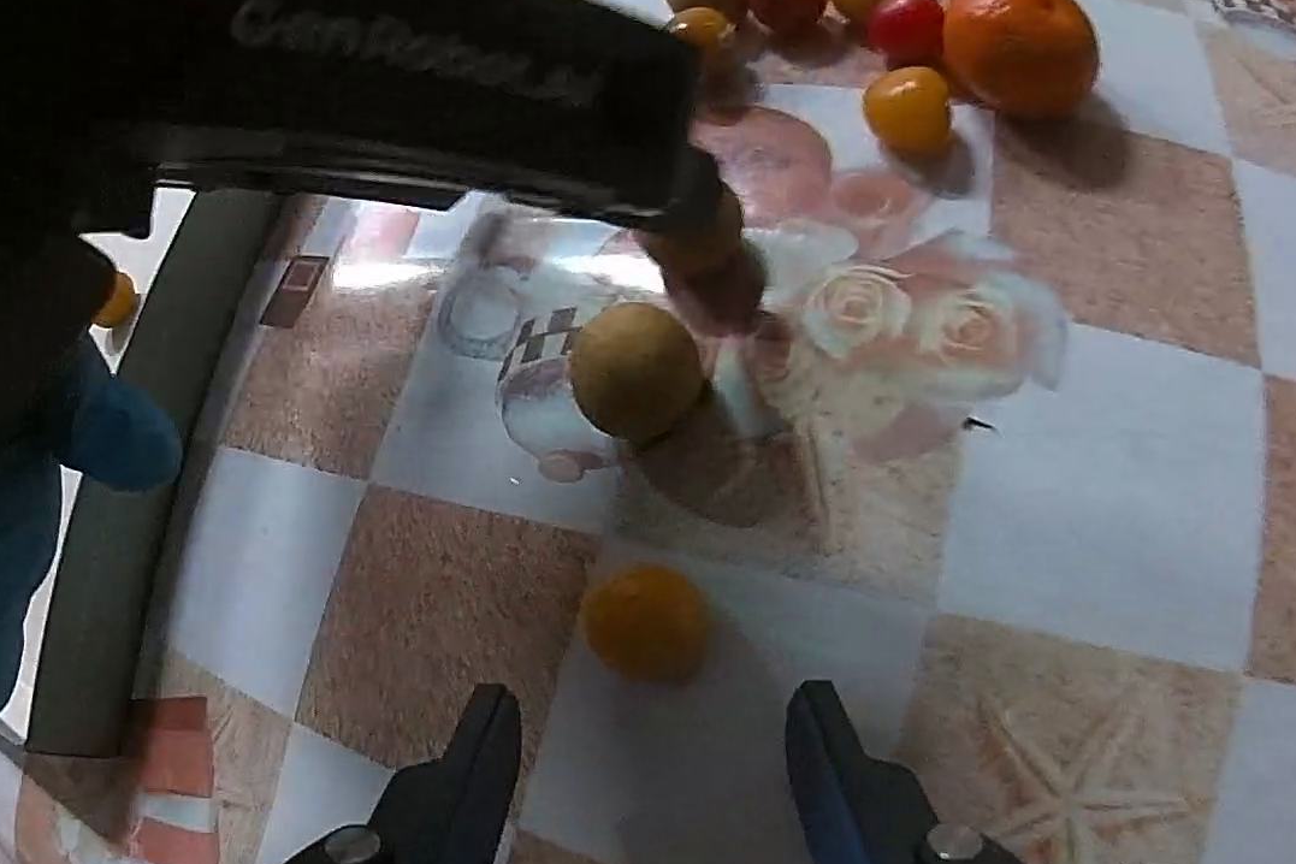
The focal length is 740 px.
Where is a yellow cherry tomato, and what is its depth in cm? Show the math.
Pixel: (645, 625)
Edge pixels: (580, 613), (714, 632)
Size in pixels = √((714 - 580)² + (632 - 613)²) = 135 px
Actual size ≈ 2.4 cm
Depth = focal length × actual size / size in pixels = 740 × 2.4 / 135 = 13.2 cm
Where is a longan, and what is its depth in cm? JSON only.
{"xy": [635, 372], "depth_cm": 13.4}
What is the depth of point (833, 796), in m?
0.095
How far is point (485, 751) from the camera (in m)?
0.103
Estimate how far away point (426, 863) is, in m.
0.079
